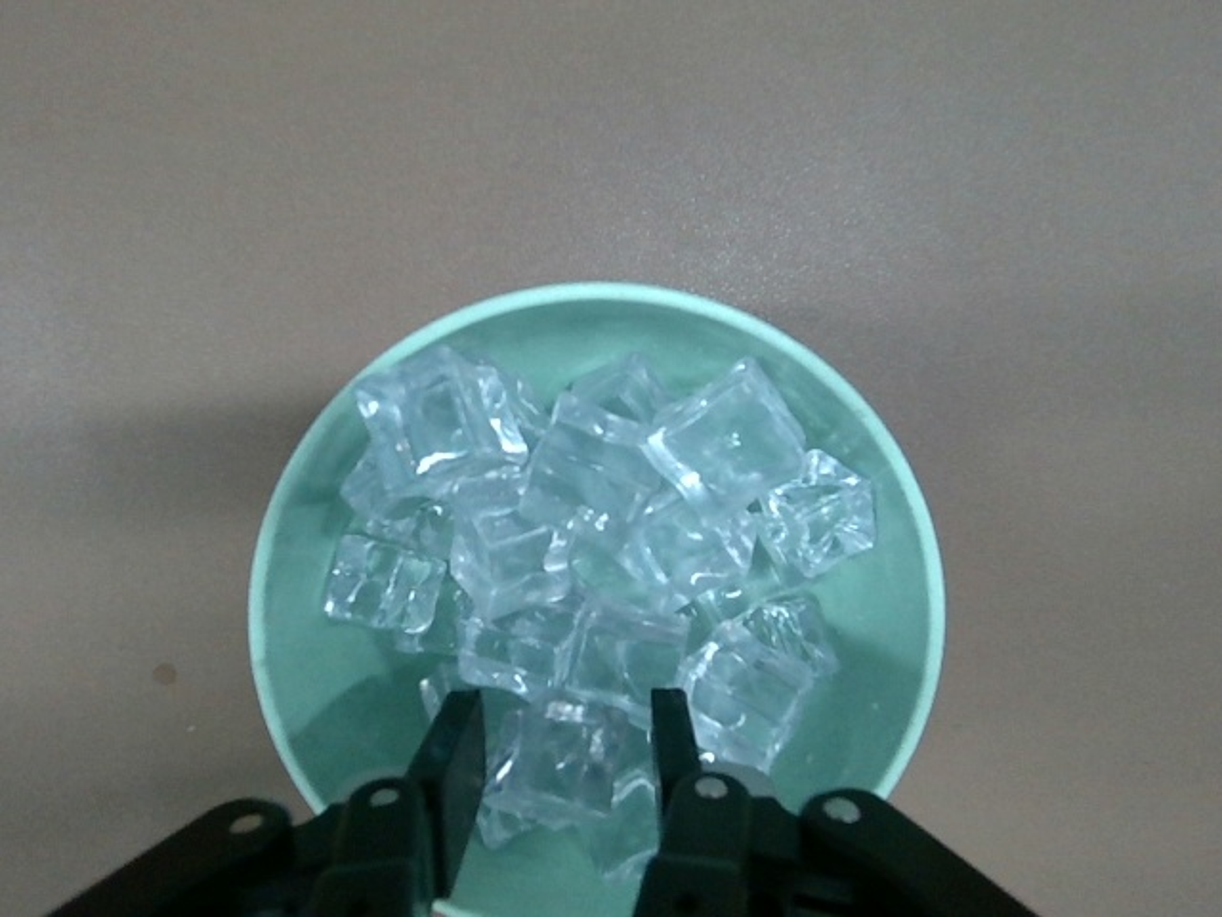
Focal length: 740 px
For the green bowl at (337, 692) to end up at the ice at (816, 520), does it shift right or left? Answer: right
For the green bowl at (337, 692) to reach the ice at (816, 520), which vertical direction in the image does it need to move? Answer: up
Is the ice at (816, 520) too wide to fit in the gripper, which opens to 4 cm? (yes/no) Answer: no
